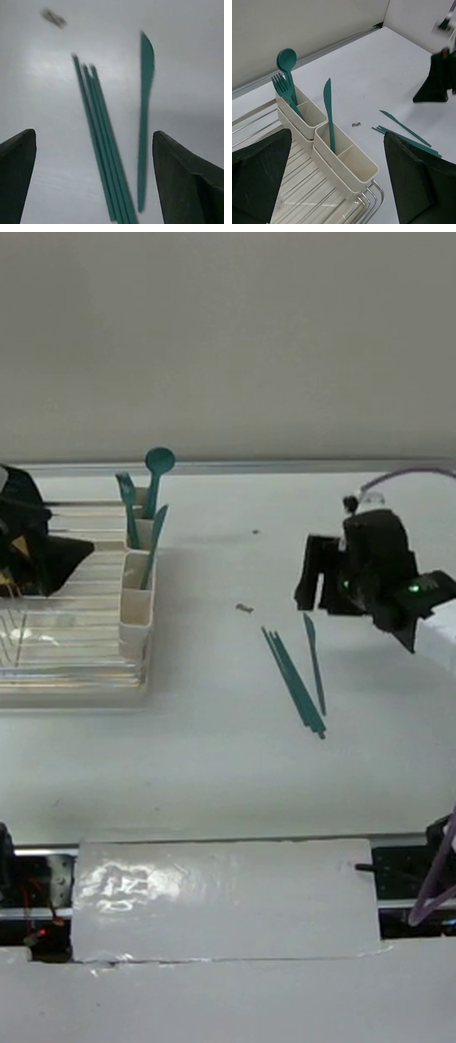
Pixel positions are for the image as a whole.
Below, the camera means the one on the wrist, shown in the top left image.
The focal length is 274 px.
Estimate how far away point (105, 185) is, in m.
0.30
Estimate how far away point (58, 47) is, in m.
0.30
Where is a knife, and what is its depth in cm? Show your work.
Location: (145, 110)
Edge pixels: (143, 210), (148, 38)
Size in pixels = √((148 - 143)² + (210 - 38)²) = 172 px
Real size ≈ 18.2 cm
Distance from the camera = focal length × real size / size in pixels = 274 × 18.2 / 172 = 29.0 cm
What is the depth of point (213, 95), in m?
0.26
